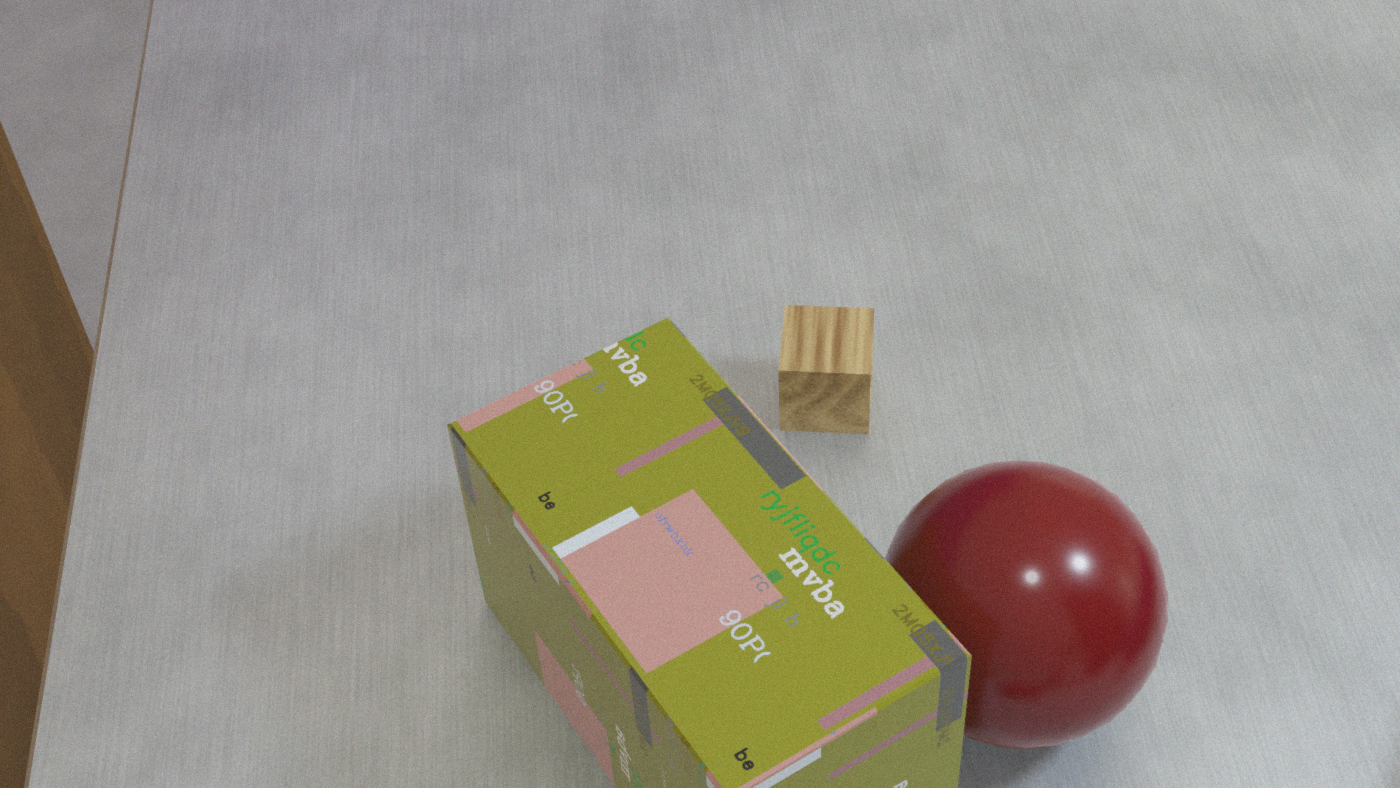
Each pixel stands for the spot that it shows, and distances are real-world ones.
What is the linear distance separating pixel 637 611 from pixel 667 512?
2.9 centimetres

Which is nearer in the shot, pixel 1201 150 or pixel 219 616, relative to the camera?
pixel 219 616

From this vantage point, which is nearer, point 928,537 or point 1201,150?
point 928,537

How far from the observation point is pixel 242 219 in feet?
2.113

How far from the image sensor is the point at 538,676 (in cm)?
51.7

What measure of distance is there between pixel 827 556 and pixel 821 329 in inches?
5.09

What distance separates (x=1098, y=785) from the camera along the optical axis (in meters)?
0.490

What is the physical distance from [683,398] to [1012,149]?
0.217 meters

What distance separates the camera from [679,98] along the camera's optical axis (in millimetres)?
675

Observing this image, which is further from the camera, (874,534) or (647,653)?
(874,534)

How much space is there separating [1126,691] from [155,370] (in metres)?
0.312

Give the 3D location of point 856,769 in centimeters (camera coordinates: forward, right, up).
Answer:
(43.2, 3.5, -8.3)

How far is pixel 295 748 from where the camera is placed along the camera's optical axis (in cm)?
50.7

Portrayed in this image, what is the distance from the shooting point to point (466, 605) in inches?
21.07

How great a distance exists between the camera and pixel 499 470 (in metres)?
0.468

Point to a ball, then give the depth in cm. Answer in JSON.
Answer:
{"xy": [1037, 597], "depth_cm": 44.9}

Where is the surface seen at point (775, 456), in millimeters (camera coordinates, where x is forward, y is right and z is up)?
(467, 18, -15)

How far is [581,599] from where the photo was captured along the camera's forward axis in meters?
0.442
